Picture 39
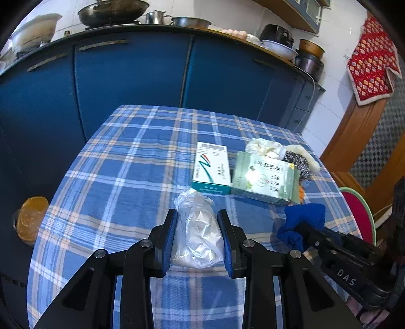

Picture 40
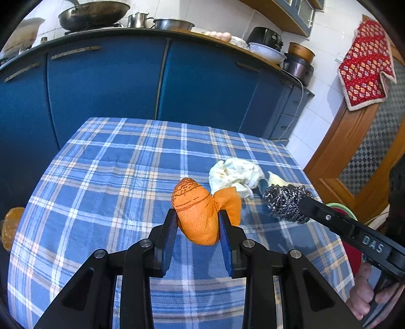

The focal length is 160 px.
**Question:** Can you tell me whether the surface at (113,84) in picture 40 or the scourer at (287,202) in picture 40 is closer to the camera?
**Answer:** The scourer at (287,202) in picture 40

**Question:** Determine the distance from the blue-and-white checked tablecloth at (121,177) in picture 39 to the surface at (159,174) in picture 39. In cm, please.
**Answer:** 5.5 centimetres

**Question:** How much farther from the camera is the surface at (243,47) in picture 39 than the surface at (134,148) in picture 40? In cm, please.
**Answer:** 18.9 centimetres

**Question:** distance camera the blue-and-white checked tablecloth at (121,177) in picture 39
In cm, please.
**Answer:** 20.0 centimetres

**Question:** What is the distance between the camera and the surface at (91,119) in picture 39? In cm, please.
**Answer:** 41.6 centimetres

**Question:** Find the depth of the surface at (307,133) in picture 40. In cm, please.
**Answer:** 111.3 centimetres

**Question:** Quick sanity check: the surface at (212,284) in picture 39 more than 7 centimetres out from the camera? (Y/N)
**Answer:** Y

